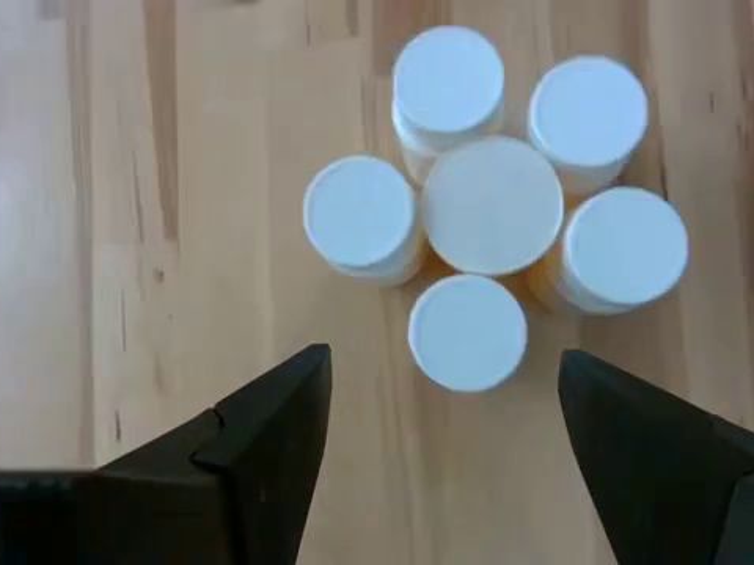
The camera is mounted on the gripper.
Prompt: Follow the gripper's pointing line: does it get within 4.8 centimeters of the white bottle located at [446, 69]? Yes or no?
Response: No

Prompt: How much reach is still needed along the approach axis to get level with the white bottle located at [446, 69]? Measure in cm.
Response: Something like 7.8 centimeters.

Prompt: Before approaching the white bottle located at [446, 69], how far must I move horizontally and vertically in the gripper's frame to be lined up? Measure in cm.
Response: The gripper should go 0.2 centimeters to the right and 6.5 centimeters up.

